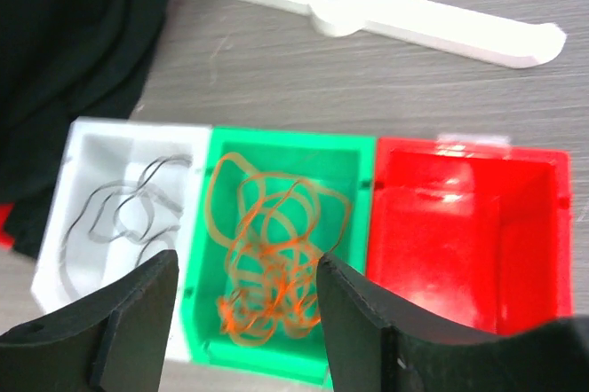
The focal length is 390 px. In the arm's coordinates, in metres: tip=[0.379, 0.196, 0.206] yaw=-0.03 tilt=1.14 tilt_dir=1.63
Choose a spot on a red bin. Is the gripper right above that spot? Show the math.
Red bin: at (466, 227)
Going straight down, the gripper lands at: (290, 290)
Offset right in the image ≈ 0.148 m
Offset up in the image ≈ 0.048 m
Image right, in the arm's axes = (cos(yaw), sin(yaw)) = (cos(-0.03), sin(-0.03)) = (1.000, -0.030)
Image up, in the arm's axes = (-sin(yaw), cos(yaw)) = (0.030, 1.000)
Move = offset right × image right + offset up × image up = 0.148 × (1.000, -0.030) + 0.048 × (0.030, 1.000) = (0.149, 0.044) m
Target = tip + move = (0.379, 0.196) + (0.149, 0.044) = (0.528, 0.240) m
Distance to move = √(0.149² + 0.044²) = 0.155 m
Lined up (within 0.02 m)? 0.155 ≥ 0.02, so no
